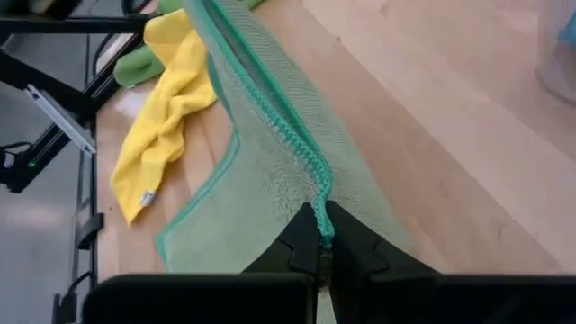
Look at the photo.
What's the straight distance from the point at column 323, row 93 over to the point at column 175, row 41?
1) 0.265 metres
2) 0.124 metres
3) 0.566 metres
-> 1
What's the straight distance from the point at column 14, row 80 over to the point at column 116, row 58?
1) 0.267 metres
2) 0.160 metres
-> 2
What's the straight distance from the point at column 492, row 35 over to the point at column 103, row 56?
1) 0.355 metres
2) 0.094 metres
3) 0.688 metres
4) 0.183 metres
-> 3
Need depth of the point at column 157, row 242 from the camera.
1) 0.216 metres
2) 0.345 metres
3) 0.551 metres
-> 2
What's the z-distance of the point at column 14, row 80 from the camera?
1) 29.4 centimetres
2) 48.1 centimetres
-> 2
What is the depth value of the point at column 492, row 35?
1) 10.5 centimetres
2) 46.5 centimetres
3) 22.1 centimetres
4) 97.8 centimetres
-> 3
